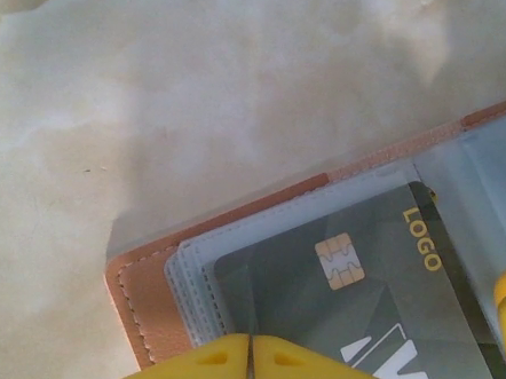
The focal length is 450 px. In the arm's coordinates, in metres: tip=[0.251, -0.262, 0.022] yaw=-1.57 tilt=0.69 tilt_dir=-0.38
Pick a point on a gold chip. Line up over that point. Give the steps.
Gold chip: at (340, 261)
Going straight down, the gripper lands at: (237, 351)
Offset right in the picture ≈ 0.020 m
Offset up in the picture ≈ 0.021 m
Picture right, in the arm's axes = (cos(yaw), sin(yaw)) = (cos(-1.57), sin(-1.57)) = (0.001, -1.000)
Picture up, in the arm's axes = (-sin(yaw), cos(yaw)) = (1.000, 0.001)
Move = offset right * picture right + offset up * picture up = 0.020 * (0.001, -1.000) + 0.021 * (1.000, 0.001) = (0.021, -0.020) m
New position = tip + move = (0.251, -0.262) + (0.021, -0.020) = (0.272, -0.282) m
Distance to move = sqrt(0.021^2 + (-0.020)^2) = 0.029 m
Lined up already (within 0.02 m)? 0.029 >= 0.02, so no
